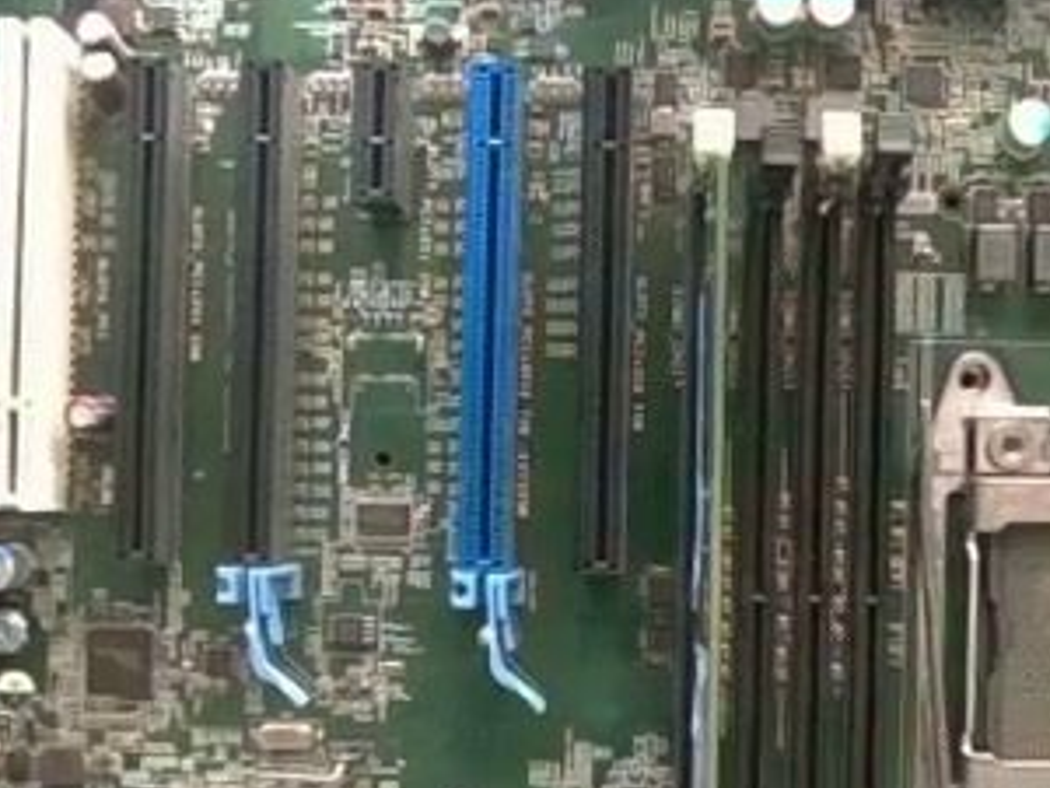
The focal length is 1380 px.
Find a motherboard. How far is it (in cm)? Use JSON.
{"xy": [789, 397], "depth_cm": 24.9}
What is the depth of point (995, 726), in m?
0.247
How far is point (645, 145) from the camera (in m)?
0.252
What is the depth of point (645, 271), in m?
0.252
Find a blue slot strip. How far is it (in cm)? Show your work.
Location: (484, 579)
Endpoints: (474, 61), (498, 684)
Span in the image = sqrt((498 - 474)^2 + (684 - 61)^2) = 623 px
True span ≈ 10.9 cm
Distance from the camera = focal length * true span / span in the image = 1380 * 10.9 / 623 = 24.1 cm
